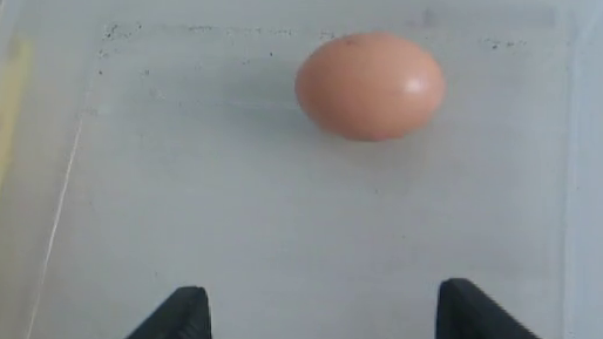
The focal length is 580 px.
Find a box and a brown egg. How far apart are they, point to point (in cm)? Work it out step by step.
Box: pixel (169, 167), depth ≈ 26.7 cm
Brown egg: pixel (367, 87), depth ≈ 20.7 cm
Offset across the image ≈ 9.1 cm
Depth offset = 26.7 − 20.7 = 6.0 cm
Distance = √(offset across the image² + depth offset²) = √(9.1² + 6.0²) = 10.9 cm
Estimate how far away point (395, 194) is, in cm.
24.6
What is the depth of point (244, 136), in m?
0.264
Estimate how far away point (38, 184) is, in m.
0.266
